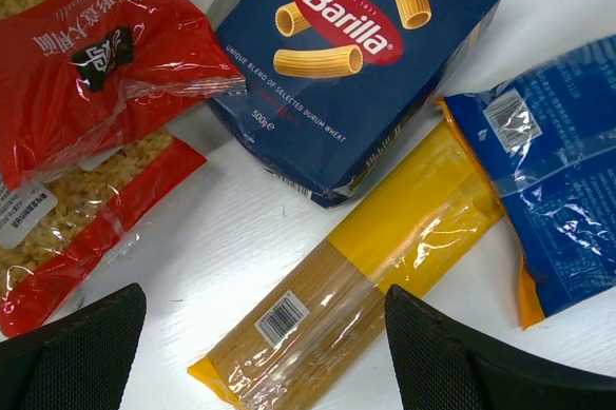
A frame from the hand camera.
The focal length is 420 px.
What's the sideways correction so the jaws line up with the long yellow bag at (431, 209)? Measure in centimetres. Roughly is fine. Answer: 11 cm right.
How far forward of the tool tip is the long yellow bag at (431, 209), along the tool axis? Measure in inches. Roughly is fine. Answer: 5 in.
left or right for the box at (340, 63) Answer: Right.
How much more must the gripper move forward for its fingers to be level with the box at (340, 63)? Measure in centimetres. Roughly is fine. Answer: 19 cm.
